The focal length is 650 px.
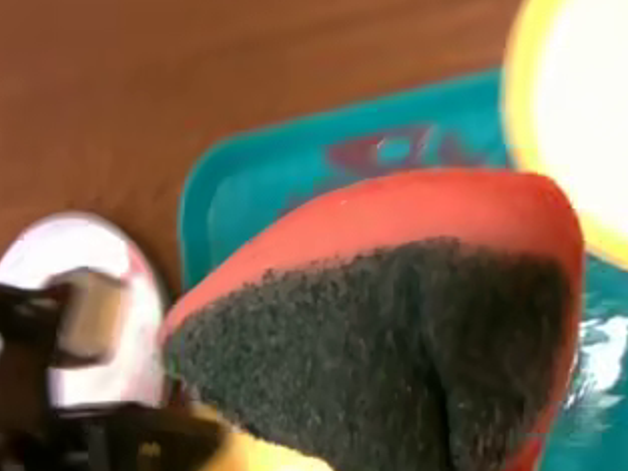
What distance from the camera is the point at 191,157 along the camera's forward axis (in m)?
0.479

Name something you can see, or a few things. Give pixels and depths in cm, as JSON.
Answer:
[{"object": "red sponge", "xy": [382, 353], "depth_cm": 7.6}]

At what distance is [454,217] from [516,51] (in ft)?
0.884

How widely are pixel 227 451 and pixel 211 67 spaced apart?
259 millimetres

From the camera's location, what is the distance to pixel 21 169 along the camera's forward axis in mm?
574

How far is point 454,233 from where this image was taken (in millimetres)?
78

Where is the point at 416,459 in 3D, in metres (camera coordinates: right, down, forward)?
(0.012, 0.026, 0.073)

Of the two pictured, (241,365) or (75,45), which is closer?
(241,365)

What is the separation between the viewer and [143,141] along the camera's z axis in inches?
19.86

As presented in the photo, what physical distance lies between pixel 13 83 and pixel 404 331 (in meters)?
0.585

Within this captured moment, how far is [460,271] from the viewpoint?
75 mm

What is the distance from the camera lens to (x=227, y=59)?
18.49 inches

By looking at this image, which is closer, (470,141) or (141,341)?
(470,141)

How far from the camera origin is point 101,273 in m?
0.346

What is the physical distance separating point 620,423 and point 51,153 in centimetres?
46.3

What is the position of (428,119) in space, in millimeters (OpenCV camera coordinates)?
(68, -68, 381)

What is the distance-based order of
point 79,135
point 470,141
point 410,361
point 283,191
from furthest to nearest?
point 79,135, point 283,191, point 470,141, point 410,361

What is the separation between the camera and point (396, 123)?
391 mm
